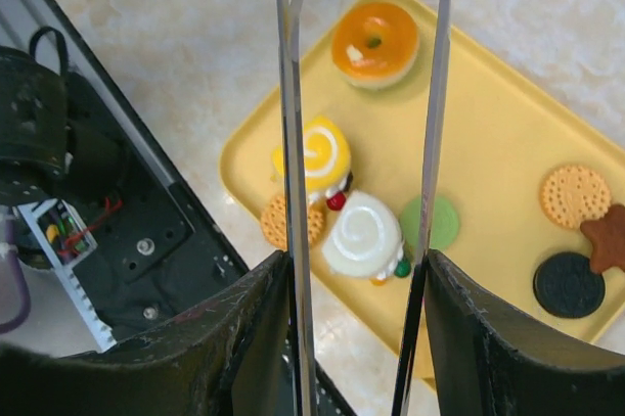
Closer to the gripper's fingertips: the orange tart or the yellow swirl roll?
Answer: The yellow swirl roll
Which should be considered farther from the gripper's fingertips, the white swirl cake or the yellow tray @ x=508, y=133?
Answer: The yellow tray
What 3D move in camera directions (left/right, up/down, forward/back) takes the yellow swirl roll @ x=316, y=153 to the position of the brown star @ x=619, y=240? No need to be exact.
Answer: Right: 21 cm, down: 6 cm and back: 2 cm
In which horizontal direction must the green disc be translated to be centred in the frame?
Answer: Left
